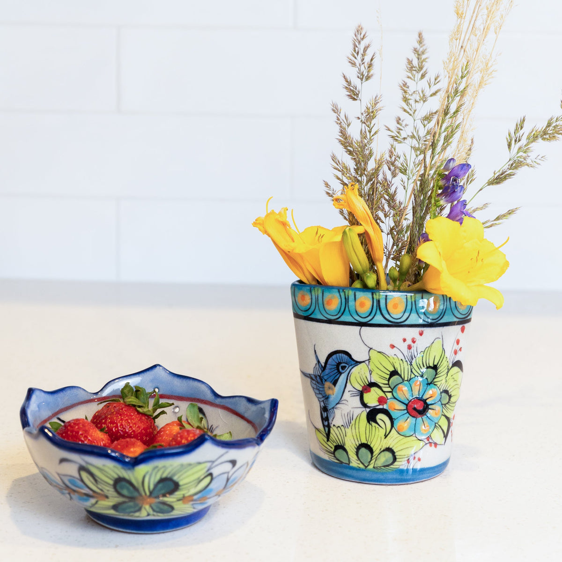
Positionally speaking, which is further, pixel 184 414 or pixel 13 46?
pixel 13 46

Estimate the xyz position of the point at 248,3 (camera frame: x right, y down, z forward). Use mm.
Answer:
(-78, -677, 1559)

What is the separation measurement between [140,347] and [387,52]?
1.03 meters

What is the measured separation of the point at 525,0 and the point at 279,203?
768 mm

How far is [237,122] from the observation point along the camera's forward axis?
1591mm

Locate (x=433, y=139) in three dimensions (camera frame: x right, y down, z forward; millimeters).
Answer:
(119, -110, 499)

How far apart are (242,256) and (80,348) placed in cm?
74

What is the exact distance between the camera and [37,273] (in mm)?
1656

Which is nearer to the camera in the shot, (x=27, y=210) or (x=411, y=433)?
(x=411, y=433)

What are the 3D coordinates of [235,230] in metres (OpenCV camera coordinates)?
(-0.12, -0.13, 1.62)

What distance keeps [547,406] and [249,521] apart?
43 cm

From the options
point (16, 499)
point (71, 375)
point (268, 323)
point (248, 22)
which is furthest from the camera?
point (248, 22)

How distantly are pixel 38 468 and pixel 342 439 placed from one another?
22cm

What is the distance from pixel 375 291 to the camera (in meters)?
0.46

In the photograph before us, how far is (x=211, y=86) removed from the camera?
1.58 meters

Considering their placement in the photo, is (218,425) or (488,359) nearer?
(218,425)

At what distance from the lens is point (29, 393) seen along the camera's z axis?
44 centimetres

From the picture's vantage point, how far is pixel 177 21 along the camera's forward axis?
1567 mm

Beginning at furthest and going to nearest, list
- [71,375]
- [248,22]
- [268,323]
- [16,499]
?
[248,22] → [268,323] → [71,375] → [16,499]

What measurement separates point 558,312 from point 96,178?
1132 millimetres

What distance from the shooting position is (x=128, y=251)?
164 centimetres

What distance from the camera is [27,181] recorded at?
1.62 m

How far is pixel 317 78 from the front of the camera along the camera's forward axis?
62.0 inches
